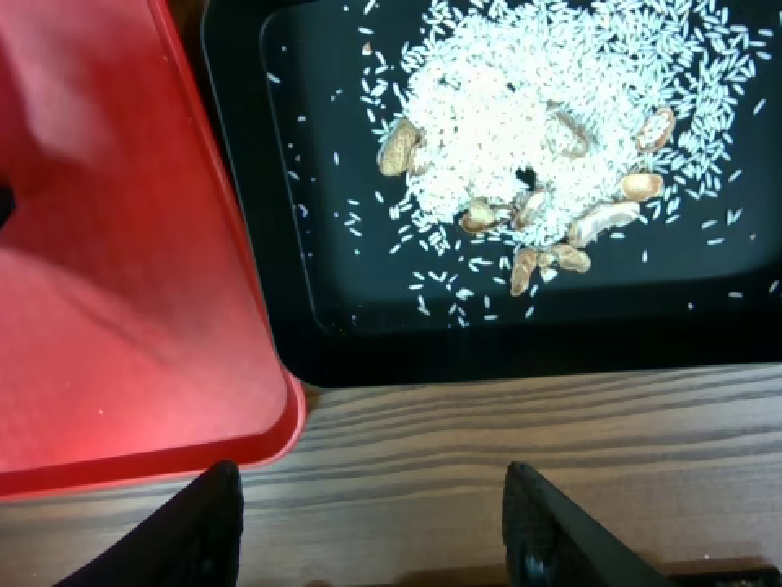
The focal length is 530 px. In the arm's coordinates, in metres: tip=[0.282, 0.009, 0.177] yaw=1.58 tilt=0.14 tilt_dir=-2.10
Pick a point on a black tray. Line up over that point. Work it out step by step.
Black tray: at (613, 323)
Spot straight below the gripper: (416, 235)
Offset right in the image ≈ 0.101 m
Offset up in the image ≈ -0.041 m
Image right, in the arm's axes = (cos(yaw), sin(yaw)) = (cos(1.58), sin(1.58)) = (-0.009, 1.000)
Image up, in the arm's axes = (-sin(yaw), cos(yaw)) = (-1.000, -0.009)
Move = offset right × image right + offset up × image up = 0.101 × (-0.009, 1.000) + (-0.041) × (-1.000, -0.009) = (0.040, 0.101) m
New position = tip + move = (0.282, 0.009) + (0.040, 0.101) = (0.322, 0.110) m
Distance to move = √(0.040² + 0.101²) = 0.109 m
Lined up before moving (within 0.02 m)? 0.109 ≥ 0.02, so no
